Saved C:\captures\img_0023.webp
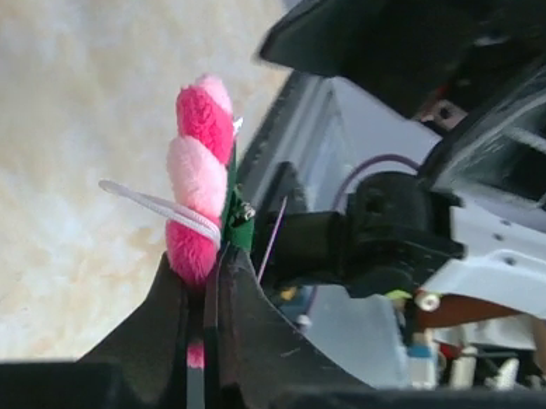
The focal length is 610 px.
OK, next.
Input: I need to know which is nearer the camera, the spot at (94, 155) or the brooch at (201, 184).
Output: The nearer one is the brooch at (201, 184).
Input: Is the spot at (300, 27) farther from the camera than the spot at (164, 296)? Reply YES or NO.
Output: YES
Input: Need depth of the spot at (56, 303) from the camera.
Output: Somewhere near 297 millimeters.
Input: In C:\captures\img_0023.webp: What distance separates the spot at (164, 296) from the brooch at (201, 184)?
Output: 25 millimeters or so.
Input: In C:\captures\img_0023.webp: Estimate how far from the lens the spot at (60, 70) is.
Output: Estimated at 313 millimeters.
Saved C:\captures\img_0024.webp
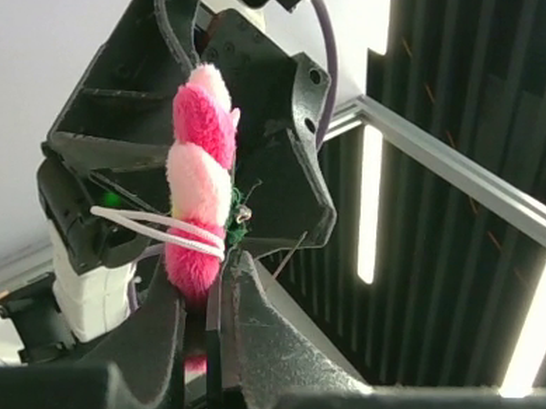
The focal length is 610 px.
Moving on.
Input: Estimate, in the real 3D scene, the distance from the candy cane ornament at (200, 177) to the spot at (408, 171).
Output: I get 3058 millimeters.
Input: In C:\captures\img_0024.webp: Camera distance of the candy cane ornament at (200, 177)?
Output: 119 millimeters, roughly.
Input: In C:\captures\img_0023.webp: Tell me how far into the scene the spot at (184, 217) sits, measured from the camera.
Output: That's 123 millimeters.
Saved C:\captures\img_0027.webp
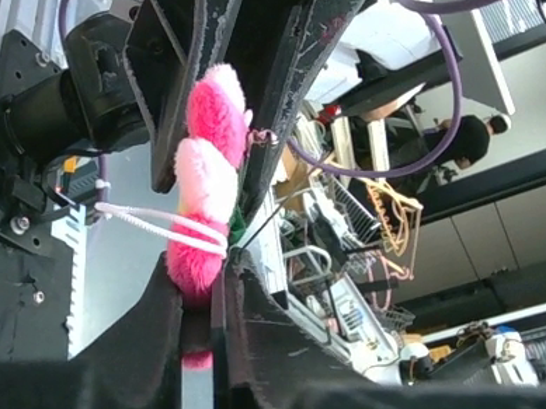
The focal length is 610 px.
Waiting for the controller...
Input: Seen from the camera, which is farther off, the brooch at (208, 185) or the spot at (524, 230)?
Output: Probably the spot at (524, 230).
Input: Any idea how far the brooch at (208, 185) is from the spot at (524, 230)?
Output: 4320 millimeters or so.
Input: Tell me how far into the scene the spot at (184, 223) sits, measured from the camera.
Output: Around 117 millimeters.
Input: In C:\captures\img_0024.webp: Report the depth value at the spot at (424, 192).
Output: I'd say 3061 millimeters.
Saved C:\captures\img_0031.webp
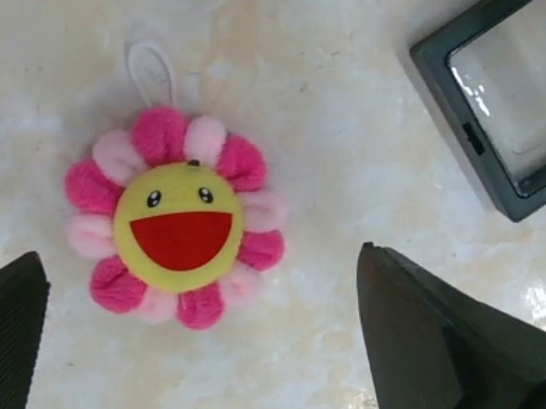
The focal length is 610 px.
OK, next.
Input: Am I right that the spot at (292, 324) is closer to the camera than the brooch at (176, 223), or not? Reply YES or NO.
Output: NO
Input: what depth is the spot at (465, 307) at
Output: Around 112 millimeters.
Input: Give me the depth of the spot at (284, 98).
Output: The camera is 196 millimeters from the spot at (284, 98).
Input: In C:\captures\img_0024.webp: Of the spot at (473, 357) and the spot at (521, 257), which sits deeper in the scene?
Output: Probably the spot at (473, 357).
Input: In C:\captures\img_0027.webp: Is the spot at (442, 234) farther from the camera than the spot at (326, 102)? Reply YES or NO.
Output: YES
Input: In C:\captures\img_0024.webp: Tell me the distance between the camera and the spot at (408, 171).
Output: Maybe 3096 millimeters.
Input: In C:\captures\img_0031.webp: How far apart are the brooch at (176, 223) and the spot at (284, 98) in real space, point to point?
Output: It's about 54 millimeters.
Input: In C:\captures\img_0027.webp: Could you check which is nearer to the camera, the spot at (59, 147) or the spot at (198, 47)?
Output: Closer: the spot at (198, 47)
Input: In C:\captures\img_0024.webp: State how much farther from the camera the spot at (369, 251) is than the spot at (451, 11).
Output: It's 1130 millimeters farther away.
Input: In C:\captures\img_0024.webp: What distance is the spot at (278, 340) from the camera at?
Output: The camera is 95 millimeters from the spot at (278, 340).
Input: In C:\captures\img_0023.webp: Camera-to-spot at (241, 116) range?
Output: Roughly 526 millimeters from the viewpoint.
